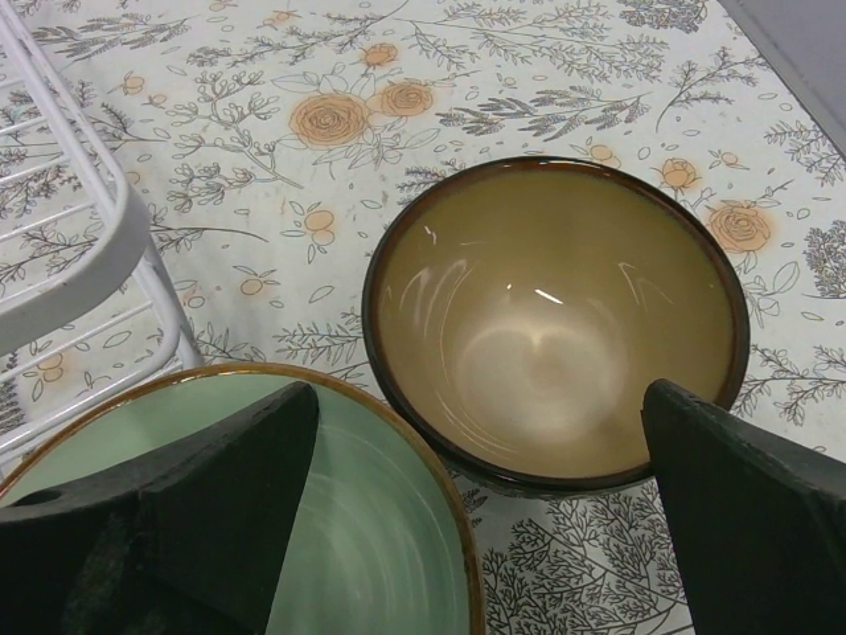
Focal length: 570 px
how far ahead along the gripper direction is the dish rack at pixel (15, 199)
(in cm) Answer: 12.4 centimeters
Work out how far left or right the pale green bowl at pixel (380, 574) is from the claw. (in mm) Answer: Left: 22 millimeters
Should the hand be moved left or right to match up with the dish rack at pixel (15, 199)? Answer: Left
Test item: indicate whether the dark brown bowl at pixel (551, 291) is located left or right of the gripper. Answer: Right
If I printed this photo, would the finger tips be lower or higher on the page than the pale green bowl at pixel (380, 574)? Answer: Higher
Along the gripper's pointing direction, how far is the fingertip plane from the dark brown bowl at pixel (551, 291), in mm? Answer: 59 millimeters
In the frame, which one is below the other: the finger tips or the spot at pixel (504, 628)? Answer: The spot at pixel (504, 628)
